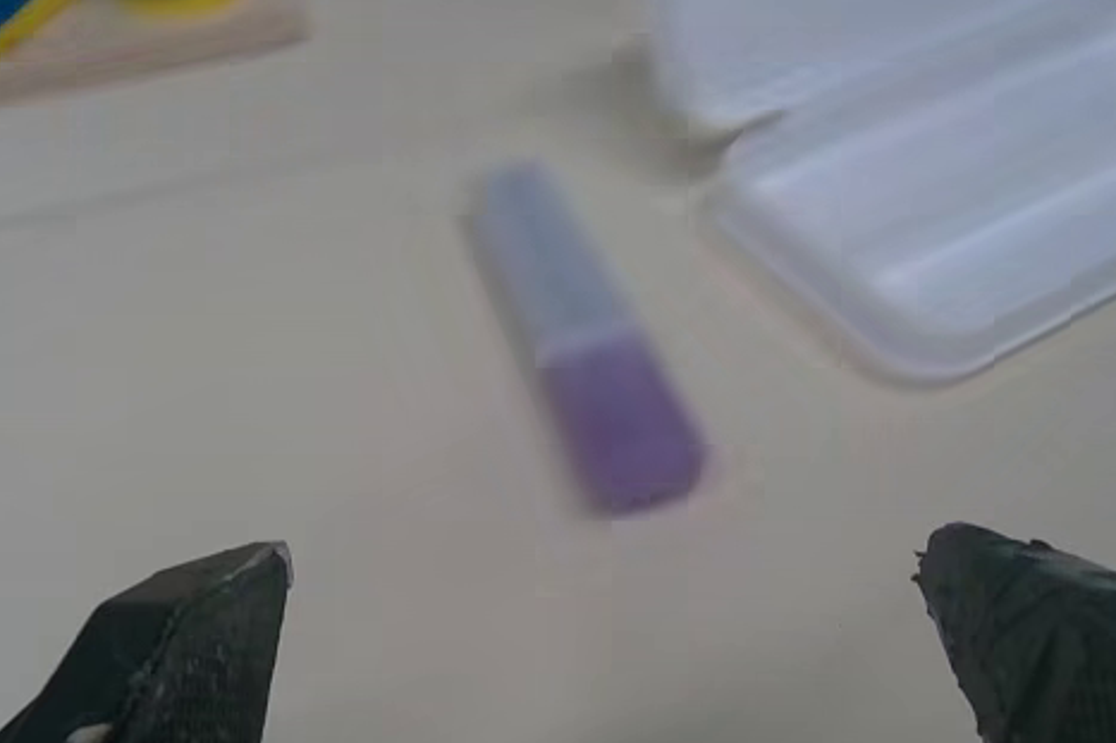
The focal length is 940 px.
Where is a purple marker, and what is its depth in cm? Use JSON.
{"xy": [627, 433], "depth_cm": 20.4}
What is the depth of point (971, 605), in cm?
9.2
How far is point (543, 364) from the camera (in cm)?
22.0
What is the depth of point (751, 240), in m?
0.260
